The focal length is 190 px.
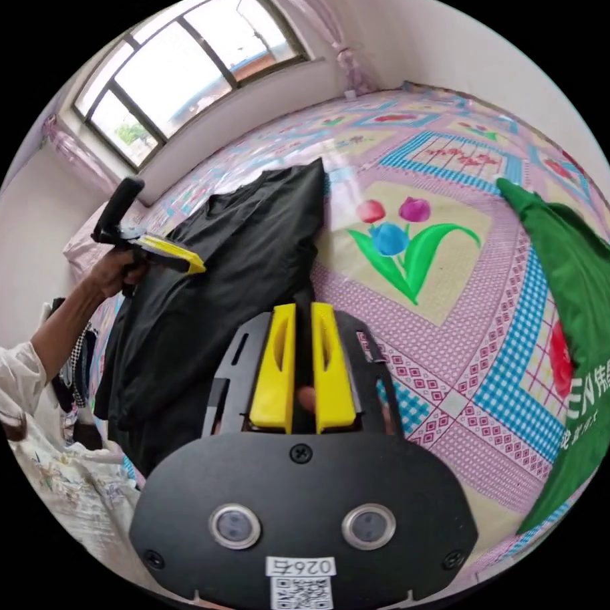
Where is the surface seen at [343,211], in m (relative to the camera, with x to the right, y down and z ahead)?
(0.076, -0.189, 0.348)

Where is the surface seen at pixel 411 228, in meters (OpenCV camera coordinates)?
(0.176, -0.127, 0.266)

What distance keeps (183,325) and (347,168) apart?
574mm

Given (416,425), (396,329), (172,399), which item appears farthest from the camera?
(172,399)

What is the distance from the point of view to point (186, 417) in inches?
10.88

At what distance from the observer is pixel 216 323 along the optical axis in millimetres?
344

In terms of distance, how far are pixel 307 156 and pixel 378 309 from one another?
0.651 metres

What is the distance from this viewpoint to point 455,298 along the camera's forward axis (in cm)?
19.7

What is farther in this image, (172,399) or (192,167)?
(192,167)

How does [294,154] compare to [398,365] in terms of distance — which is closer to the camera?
[398,365]

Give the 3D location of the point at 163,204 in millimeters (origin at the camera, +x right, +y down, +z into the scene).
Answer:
(-1611, -1155, 1598)

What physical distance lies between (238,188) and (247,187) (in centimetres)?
6.5

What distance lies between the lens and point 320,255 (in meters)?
0.325

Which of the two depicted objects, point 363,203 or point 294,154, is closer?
point 363,203

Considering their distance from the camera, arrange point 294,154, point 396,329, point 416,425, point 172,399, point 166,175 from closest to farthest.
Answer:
point 416,425 → point 396,329 → point 172,399 → point 294,154 → point 166,175

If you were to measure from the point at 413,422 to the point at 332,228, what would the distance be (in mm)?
335

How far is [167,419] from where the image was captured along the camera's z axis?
29.1 centimetres

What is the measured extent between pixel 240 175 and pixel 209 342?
2.726 feet

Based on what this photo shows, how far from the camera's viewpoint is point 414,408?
17.0cm

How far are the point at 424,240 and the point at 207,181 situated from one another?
1.370 meters

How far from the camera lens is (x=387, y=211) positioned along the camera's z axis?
11.85 inches

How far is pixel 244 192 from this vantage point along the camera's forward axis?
0.582 meters

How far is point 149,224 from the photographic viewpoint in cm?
141.3
